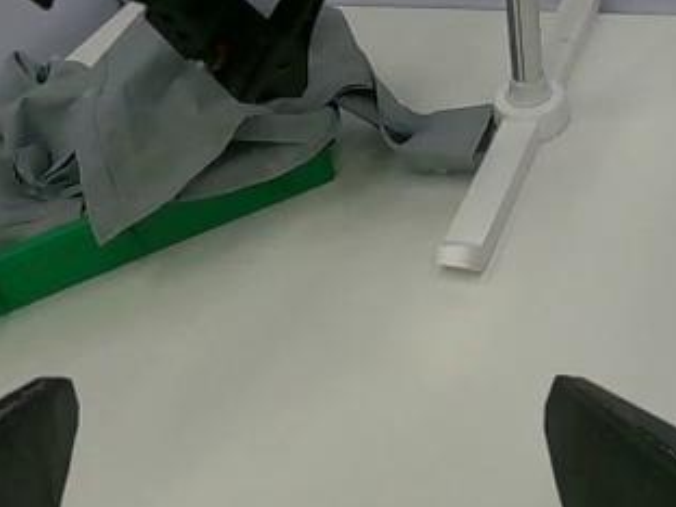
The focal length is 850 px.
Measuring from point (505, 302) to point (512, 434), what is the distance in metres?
0.104

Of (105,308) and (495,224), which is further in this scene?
(105,308)

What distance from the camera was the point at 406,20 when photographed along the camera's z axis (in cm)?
87.6

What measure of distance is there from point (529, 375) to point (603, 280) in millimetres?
89

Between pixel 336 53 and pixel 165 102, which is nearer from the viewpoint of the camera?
pixel 165 102

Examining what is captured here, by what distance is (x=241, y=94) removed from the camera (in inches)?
20.57

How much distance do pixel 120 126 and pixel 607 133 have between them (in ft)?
1.245

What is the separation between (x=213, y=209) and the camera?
0.697 m

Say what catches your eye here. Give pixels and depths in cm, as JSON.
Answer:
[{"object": "grey shirt", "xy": [135, 131], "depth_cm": 65.6}]

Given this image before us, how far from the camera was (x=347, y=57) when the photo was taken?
0.687 m

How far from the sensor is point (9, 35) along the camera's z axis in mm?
998

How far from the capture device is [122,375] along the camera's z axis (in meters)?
0.614

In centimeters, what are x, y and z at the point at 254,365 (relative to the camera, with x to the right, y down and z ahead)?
(-5.8, 7.8, 58.8)

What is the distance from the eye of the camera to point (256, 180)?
0.667 meters

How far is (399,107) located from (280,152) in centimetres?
10.1

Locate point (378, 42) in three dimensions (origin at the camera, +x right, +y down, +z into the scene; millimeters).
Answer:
(39, -211, 857)

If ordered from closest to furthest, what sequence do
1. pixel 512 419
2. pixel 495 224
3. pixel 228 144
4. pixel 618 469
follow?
pixel 618 469 → pixel 512 419 → pixel 495 224 → pixel 228 144

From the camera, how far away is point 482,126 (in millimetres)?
674
